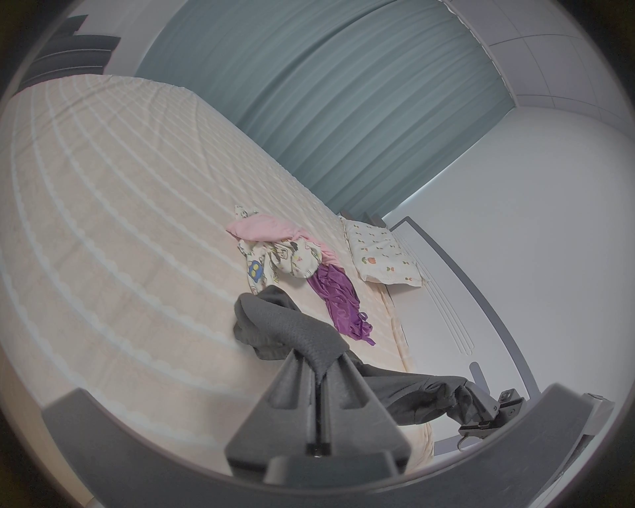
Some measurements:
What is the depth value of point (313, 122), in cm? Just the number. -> 123.7
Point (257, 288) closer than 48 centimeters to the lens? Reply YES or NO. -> YES
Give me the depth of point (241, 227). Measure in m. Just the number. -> 0.394
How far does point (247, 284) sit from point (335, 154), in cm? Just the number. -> 144.8
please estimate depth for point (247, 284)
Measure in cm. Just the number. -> 34.5
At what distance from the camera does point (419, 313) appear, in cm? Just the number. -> 78.0
